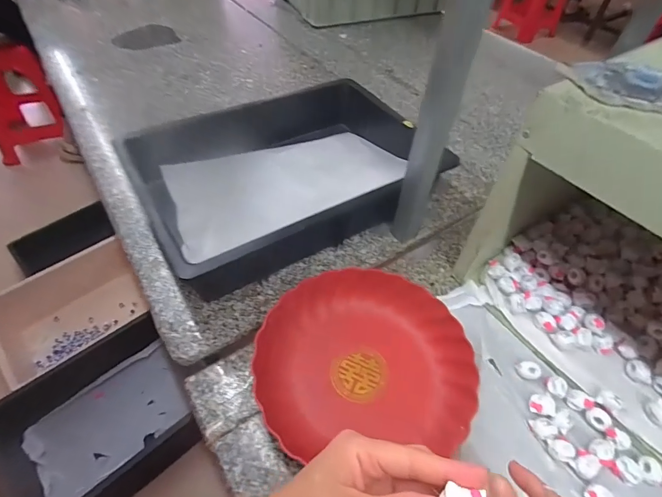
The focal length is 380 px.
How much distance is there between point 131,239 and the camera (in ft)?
1.84

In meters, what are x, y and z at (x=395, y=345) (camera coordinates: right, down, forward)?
(0.082, 0.122, 0.476)

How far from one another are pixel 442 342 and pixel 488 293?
4.71 inches

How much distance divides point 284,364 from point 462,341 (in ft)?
0.70

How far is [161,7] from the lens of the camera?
1.20m

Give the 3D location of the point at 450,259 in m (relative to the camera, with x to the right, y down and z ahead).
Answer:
(0.186, 0.017, 0.588)

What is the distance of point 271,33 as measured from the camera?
1138mm

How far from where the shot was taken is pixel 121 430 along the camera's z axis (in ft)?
3.64

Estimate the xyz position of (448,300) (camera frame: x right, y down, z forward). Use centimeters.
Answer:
(16.3, 7.2, 52.2)

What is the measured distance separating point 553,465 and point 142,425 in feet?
3.67

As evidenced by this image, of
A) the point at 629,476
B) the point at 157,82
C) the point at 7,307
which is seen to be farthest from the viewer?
the point at 7,307

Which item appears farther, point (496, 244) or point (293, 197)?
point (293, 197)

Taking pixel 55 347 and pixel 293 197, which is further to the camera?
pixel 55 347

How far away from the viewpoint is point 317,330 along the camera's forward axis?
478mm

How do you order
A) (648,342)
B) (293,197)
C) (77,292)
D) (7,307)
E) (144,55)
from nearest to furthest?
(648,342) < (293,197) < (144,55) < (7,307) < (77,292)

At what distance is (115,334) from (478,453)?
1.15 meters

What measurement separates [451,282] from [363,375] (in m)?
0.20

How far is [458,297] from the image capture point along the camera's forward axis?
1.721 ft

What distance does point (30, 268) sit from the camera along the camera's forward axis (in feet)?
4.41

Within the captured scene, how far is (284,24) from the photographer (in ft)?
3.88

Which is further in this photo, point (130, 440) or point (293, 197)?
point (130, 440)

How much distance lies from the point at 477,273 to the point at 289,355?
0.955 feet

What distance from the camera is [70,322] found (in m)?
1.34
